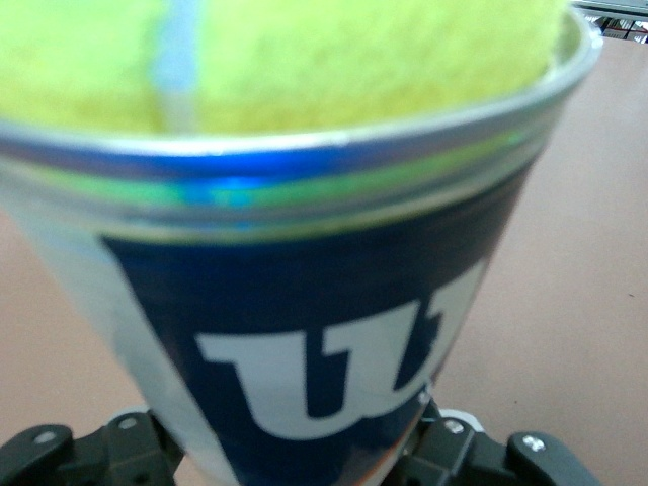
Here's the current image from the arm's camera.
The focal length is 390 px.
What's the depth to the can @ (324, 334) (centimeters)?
5.7 cm

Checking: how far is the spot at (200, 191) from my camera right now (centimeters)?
5.6 cm

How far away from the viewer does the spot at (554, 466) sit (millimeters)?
93 mm

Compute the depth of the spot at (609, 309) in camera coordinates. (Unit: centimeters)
30.4 cm

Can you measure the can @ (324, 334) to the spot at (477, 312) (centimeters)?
27.0 cm

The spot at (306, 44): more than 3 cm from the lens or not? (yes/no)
yes

